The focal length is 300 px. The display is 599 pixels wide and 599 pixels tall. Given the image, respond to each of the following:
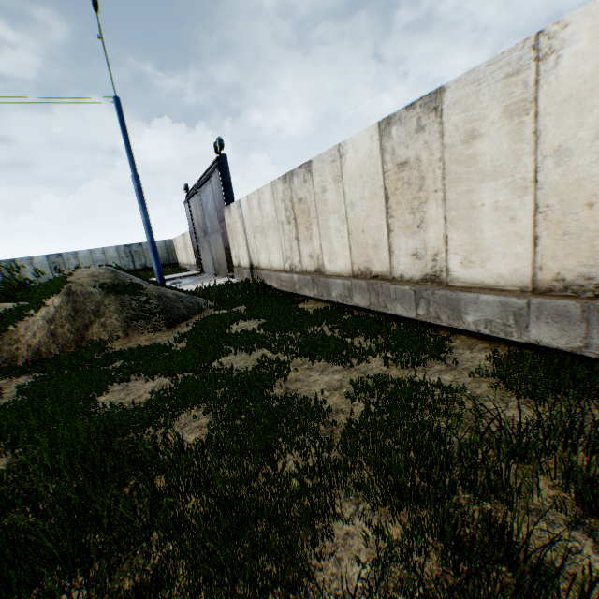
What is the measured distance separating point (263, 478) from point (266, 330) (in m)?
4.21

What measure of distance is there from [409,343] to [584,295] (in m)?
2.16

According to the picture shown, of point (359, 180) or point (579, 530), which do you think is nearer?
point (579, 530)

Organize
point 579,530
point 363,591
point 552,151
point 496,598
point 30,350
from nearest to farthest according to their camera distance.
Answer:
point 496,598, point 363,591, point 579,530, point 552,151, point 30,350

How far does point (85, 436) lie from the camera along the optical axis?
135 inches

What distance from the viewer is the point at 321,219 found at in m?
7.70

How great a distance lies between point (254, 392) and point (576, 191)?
174 inches

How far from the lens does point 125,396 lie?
459 centimetres

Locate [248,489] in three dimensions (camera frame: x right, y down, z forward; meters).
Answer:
(-0.42, 1.57, 2.47)

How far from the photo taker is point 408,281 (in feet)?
18.6

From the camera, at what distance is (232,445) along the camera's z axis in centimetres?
303

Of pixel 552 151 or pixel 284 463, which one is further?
pixel 552 151

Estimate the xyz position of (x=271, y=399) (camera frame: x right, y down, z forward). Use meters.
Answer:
(-0.36, 1.30, 3.91)

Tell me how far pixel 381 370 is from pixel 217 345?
331cm

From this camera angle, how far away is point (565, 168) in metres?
3.34

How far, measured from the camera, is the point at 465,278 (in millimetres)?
4660

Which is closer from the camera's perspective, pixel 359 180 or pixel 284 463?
pixel 284 463

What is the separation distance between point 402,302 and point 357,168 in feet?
9.46

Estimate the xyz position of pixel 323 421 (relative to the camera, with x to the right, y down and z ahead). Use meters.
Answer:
(0.25, 1.29, 3.17)

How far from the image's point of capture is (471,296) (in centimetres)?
460

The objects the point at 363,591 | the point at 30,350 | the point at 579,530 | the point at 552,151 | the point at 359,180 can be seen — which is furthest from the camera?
the point at 30,350

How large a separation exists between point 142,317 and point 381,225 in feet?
21.0

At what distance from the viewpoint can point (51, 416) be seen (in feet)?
13.8
